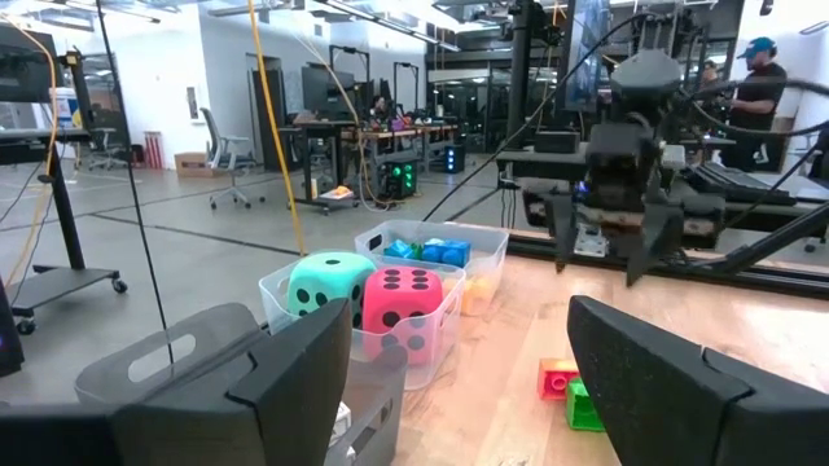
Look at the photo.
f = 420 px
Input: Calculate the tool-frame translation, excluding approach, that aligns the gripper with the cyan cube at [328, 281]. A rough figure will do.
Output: Left 4 in; down 6 in.
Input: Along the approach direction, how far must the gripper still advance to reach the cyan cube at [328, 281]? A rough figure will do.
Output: Approximately 13 in.
